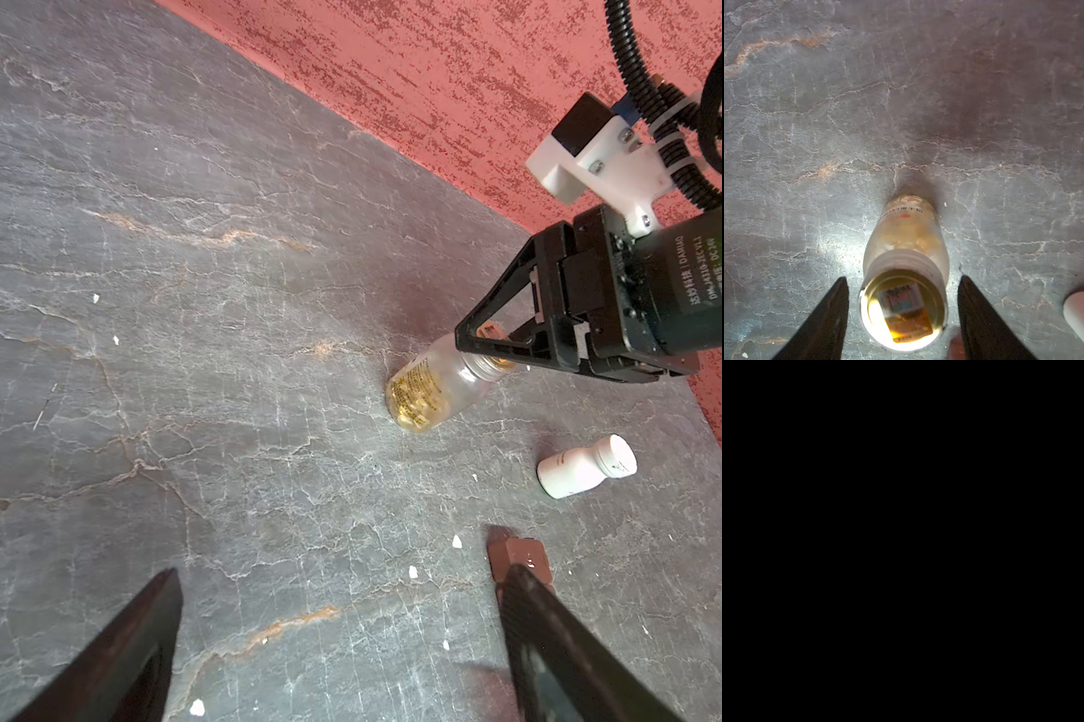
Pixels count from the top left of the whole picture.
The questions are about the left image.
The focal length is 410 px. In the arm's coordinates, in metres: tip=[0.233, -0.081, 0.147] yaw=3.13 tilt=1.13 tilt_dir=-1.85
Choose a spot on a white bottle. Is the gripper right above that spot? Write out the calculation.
White bottle: at (584, 467)
Spot straight below the gripper: (191, 626)
Error right in the image ~ 0.299 m
Error up in the image ~ 0.112 m
Image right, in the arm's axes = (cos(yaw), sin(yaw)) = (cos(3.13), sin(3.13)) = (-1.000, 0.012)
Image up, in the arm's axes = (-sin(yaw), cos(yaw)) = (-0.012, -1.000)
Move = error right * image right + error up * image up = 0.299 * (-1.000, 0.012) + 0.112 * (-0.012, -1.000) = (-0.300, -0.108) m
Goal = tip + move = (0.233, -0.081) + (-0.300, -0.108) = (-0.067, -0.189) m
Distance to move = sqrt((-0.300)**2 + (-0.108)**2) = 0.319 m
Lined up (within 0.02 m)? 0.319 >= 0.02, so no
